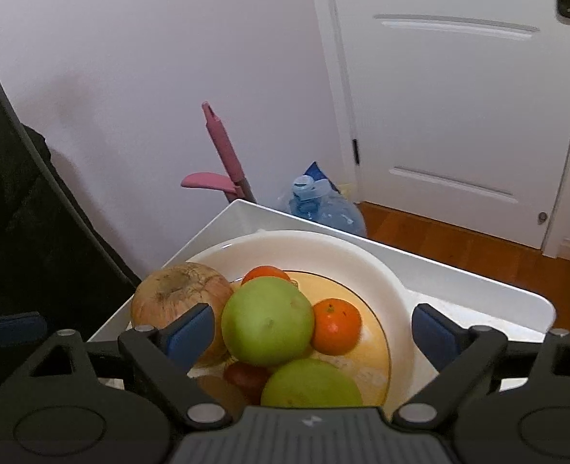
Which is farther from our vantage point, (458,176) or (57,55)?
(458,176)

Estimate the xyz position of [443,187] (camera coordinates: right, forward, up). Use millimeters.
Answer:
(571, 1203, 161)

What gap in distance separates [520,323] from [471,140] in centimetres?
98.0

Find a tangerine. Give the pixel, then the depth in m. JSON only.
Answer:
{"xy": [335, 318], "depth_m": 0.216}

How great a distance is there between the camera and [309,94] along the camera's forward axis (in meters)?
1.124

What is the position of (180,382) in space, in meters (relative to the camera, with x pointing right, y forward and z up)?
(-0.022, 0.069, -0.031)

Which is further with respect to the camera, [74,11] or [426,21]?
[426,21]

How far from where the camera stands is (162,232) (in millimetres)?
831

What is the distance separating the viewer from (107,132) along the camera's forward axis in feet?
2.119

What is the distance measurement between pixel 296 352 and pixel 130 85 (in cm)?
67.3

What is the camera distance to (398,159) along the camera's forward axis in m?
1.252

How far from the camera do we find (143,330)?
0.095 metres

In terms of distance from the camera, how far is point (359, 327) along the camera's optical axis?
0.718 ft

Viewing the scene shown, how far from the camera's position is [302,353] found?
194 millimetres

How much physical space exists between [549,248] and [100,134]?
140.4 cm

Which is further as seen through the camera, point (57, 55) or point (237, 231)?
point (57, 55)

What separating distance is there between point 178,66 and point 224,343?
71.1 cm

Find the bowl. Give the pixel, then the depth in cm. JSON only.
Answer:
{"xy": [383, 279], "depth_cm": 23.0}

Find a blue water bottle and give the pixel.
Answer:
[330, 210]

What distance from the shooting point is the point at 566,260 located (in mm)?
1016
